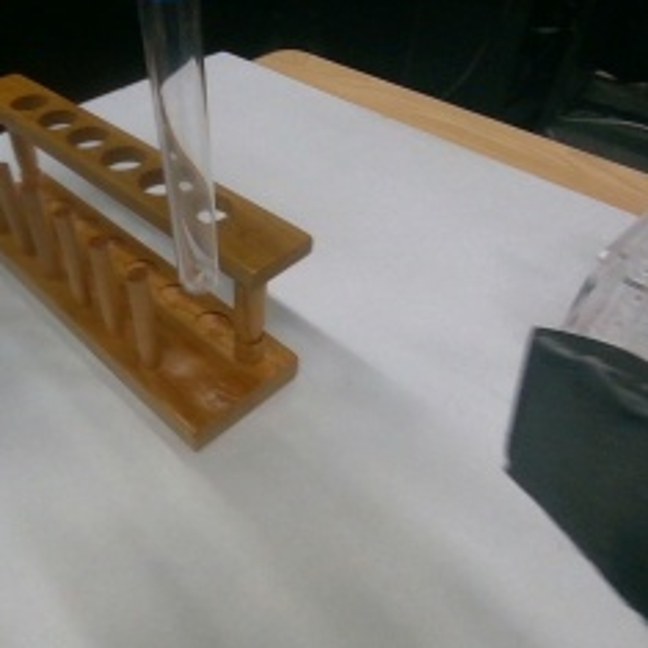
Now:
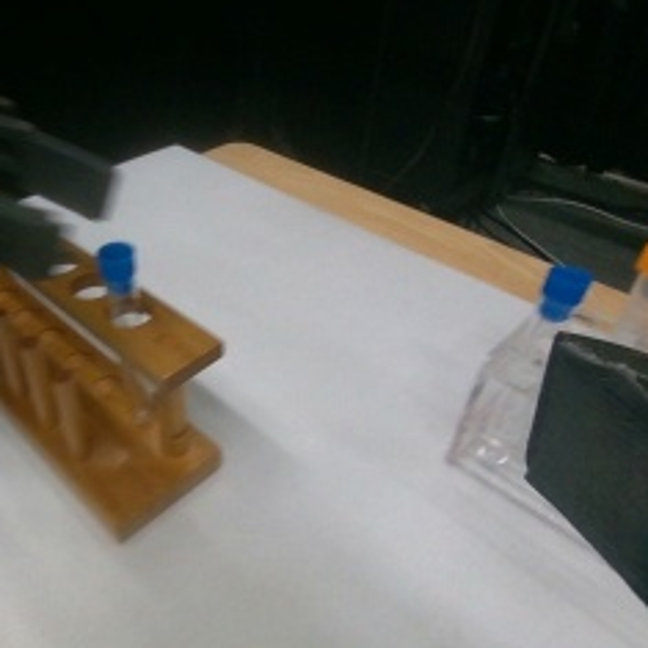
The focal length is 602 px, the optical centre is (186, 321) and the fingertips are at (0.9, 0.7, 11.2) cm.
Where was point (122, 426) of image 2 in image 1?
[192, 333]
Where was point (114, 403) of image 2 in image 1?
[181, 312]
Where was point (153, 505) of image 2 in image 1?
[228, 414]
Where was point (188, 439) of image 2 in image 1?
[264, 347]
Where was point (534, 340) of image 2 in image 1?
out of view
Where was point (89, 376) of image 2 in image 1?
[153, 284]
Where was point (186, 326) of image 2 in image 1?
[270, 221]
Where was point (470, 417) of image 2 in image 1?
[572, 322]
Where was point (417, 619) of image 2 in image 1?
[513, 530]
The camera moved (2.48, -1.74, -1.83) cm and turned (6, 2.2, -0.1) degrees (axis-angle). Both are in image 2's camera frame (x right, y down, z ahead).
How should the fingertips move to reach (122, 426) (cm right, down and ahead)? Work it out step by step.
In image 1: (192, 333)
Lens distortion: small
Corrected for the turn = (192, 333) rotated by (-6, -2.2, 0.1) degrees = (169, 396)
Shift in x = 169 − 122 = 47 px
Pixels from centre = 169 − 186 = -17 px
Depth = (focal length × move right − pixels from centre × move ahead) / shift = (602 × 2.48 − (-17) × (-1.83)) / 47 = (1492.96 − 31.11) / 47 = 1461.85 / 47 = 31.1 cm
Right of the camera = (x − centre x) × depth / focal length = (122 − 186) × 31.1 / 602 = -3.3 cm
Down from the camera = (y − centre y) × depth / focal length = (426 − 321) × 31.1 / 602 = 5.4 cm
From the fingertips = (right, down, depth) − fingertips = (-3.3, 5.4, 31.1) − (0.9, 0.7, 11.2) = (-4.2, 4.7, 19.9) cm
If I closed now, would that point be between the fingertips? no
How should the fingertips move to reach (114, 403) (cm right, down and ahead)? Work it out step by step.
In image 1: (181, 312)
Lens distortion: small
Corrected for the turn = (181, 312) rotated by (-6, -2.2, 0.1) degrees = (158, 375)
Shift in x = 158 − 114 = 44 px
Pixels from centre = 158 − 186 = -28 px
Depth = (focal length × move right − pixels from centre × move ahead) / shift = (602 × 2.48 − (-28) × (-1.83)) / 44 = (1492.96 − 51.24) / 44 = 1441.72 / 44 = 32.8 cm
Right of the camera = (x − centre x) × depth / focal length = (114 − 186) × 32.8 / 602 = -3.9 cm
Down from the camera = (y − centre y) × depth / focal length = (403 − 321) × 32.8 / 602 = 4.5 cm
From the fingertips = (right, down, depth) − fingertips = (-3.9, 4.5, 32.8) − (0.9, 0.7, 11.2) = (-4.8, 3.8, 21.6) cm
If I closed now, would that point be between the fingertips? no
